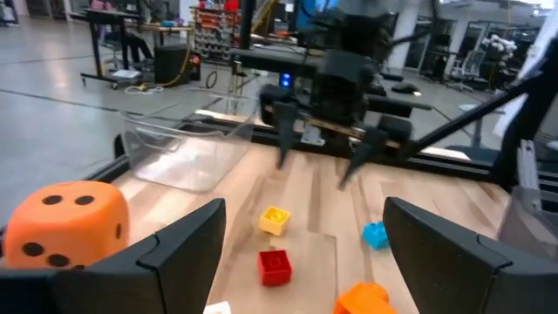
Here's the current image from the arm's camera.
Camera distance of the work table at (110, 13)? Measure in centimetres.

347 centimeters

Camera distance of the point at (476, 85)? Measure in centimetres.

473 centimeters

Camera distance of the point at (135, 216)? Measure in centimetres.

38 centimeters

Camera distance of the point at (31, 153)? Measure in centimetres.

206 centimeters

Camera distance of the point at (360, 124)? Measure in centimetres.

34 centimeters

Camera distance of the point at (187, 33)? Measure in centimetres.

468 centimeters

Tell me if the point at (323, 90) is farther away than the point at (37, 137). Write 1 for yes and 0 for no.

0

